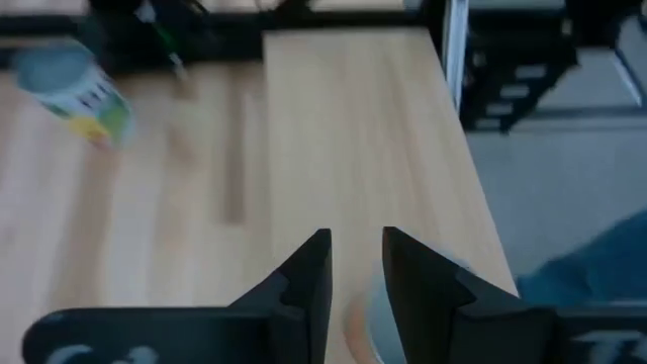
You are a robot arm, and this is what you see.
how far up or down should you move the gripper, in its own frame, to line up on the can @ (62, 76)?
up 1.9 in
Do we move right or left to line up with the can @ (62, 76)?
left
If we only count the gripper's forward direction, how far is the can @ (62, 76) from the fingertips?
8.3 in
